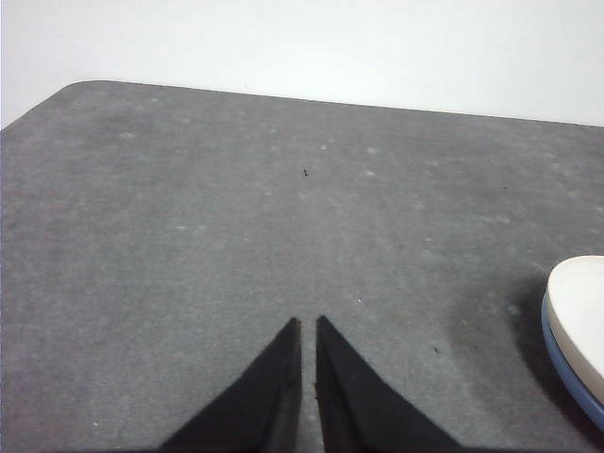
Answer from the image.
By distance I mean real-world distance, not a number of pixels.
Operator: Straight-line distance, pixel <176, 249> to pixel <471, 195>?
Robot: 329 mm
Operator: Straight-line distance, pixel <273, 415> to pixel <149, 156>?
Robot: 457 mm
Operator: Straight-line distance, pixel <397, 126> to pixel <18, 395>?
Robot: 578 mm
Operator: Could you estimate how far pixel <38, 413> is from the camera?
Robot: 221 mm
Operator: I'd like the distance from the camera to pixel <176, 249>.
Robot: 348 mm
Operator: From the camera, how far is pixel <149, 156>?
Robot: 485 mm
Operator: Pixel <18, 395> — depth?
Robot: 228 mm
